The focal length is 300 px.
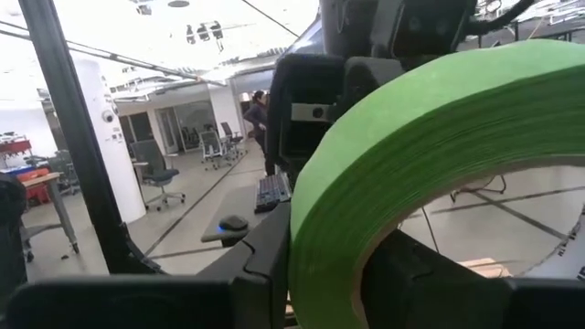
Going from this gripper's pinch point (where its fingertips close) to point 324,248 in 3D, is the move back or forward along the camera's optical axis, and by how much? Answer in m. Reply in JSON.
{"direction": "back", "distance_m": 0.038}

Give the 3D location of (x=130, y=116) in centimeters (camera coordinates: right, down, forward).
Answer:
(-247.0, -74.1, 446.3)

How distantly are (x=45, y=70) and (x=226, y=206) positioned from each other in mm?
816

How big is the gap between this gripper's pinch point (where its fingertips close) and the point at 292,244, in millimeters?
35

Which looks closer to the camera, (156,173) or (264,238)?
(264,238)

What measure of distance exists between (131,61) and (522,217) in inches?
188.02

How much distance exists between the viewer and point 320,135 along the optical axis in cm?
17.8

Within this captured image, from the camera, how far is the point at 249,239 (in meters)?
0.075

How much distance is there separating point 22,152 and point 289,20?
13.175 feet

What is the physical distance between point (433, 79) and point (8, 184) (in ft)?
2.589

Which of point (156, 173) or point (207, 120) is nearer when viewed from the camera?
point (156, 173)

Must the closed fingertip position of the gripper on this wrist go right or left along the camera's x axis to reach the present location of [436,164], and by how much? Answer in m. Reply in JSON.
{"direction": "right", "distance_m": 0.019}

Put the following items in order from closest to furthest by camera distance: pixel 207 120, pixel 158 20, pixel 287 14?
1. pixel 158 20
2. pixel 287 14
3. pixel 207 120

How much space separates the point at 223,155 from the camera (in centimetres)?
490.6

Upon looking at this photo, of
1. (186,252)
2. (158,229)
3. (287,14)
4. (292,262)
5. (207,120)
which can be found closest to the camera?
(292,262)

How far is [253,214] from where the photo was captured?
3.509ft

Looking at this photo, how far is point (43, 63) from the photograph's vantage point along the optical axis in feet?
1.505

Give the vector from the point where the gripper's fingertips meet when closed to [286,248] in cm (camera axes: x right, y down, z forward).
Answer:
(-1.2, 0.4, -3.0)

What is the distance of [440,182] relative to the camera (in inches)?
2.45

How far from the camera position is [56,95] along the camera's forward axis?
468 mm

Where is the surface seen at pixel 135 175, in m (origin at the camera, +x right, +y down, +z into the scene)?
(-2.098, 0.139, 3.927)

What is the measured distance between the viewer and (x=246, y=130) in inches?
194.44

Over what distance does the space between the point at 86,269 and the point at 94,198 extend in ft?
9.916

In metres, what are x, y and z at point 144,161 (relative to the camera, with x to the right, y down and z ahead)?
(-2.157, -0.061, 4.289)

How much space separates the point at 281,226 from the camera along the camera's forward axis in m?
0.084

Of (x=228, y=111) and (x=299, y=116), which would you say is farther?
(x=228, y=111)

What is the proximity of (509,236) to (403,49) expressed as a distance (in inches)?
105.40
